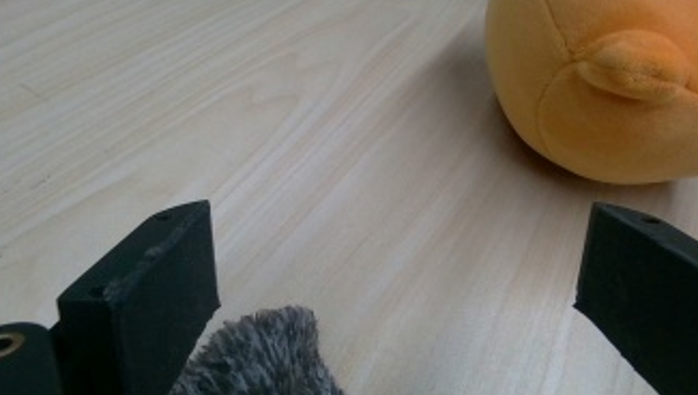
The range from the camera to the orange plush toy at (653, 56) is 14 cm.
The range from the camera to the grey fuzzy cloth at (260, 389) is 12 cm.
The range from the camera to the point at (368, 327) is 16 cm.
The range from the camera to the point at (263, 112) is 22 cm.
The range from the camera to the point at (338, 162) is 21 cm.
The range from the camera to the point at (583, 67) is 16 cm.
